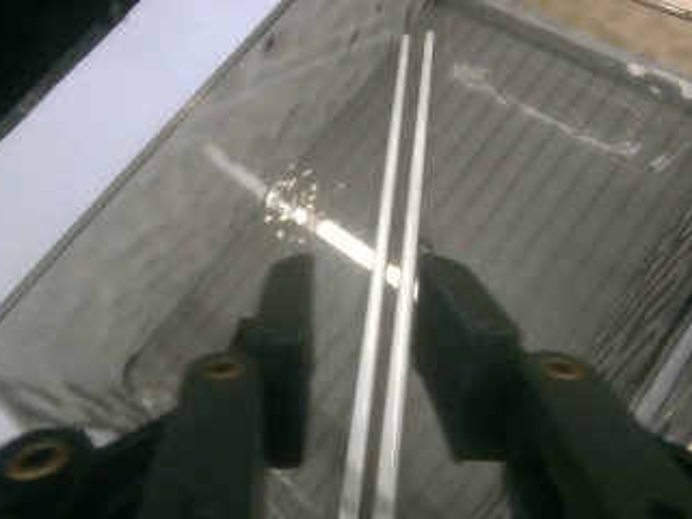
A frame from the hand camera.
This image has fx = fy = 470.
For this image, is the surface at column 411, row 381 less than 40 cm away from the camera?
Yes.
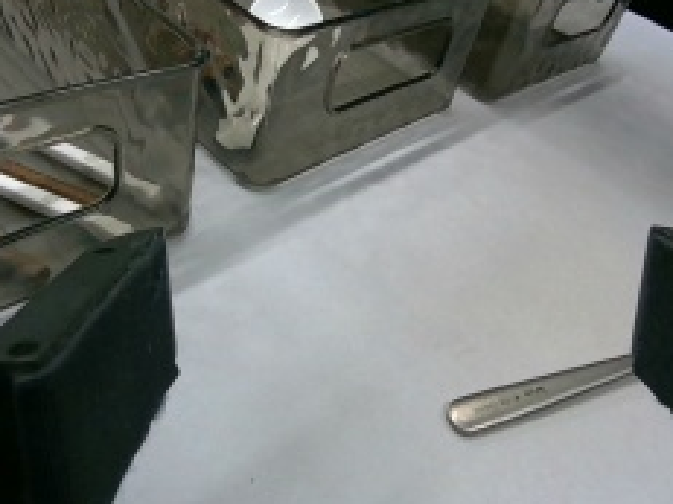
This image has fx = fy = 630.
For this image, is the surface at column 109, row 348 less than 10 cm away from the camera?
Yes.
